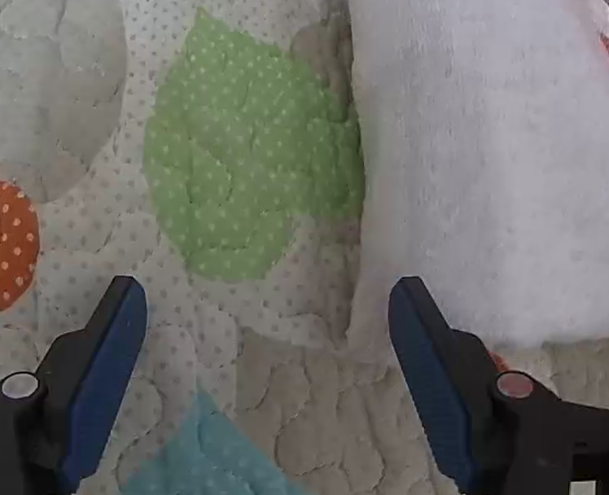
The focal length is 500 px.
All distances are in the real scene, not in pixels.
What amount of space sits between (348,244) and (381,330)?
1.29 inches

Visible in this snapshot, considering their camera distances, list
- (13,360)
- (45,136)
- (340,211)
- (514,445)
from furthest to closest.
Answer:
(340,211) > (45,136) > (13,360) > (514,445)

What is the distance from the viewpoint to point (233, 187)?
0.150 metres

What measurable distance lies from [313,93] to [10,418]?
14.8 cm

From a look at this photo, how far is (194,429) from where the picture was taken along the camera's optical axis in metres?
0.124

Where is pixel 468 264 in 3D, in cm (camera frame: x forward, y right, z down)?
(13.5, 4.6, 0.6)

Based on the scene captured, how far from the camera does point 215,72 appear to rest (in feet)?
0.525

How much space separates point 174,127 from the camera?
0.481 feet

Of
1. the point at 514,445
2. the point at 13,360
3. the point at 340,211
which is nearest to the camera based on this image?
the point at 514,445

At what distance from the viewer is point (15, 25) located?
0.131m

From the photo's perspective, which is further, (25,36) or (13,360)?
(25,36)

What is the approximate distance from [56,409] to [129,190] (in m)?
0.077

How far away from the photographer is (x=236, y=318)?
0.138 metres

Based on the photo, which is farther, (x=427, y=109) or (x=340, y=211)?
(x=340, y=211)

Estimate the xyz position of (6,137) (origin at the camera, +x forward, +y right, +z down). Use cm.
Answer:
(12.1, -8.4, -2.8)

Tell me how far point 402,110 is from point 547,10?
67 mm

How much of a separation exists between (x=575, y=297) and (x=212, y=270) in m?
0.108

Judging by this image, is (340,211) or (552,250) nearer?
(552,250)

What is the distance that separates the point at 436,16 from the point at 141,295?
125 mm

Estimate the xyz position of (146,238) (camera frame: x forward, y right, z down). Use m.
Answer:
(0.133, -0.043, -0.002)

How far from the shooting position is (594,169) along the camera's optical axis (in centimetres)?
14.0

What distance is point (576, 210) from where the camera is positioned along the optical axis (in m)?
0.138

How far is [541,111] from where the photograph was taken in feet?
0.459
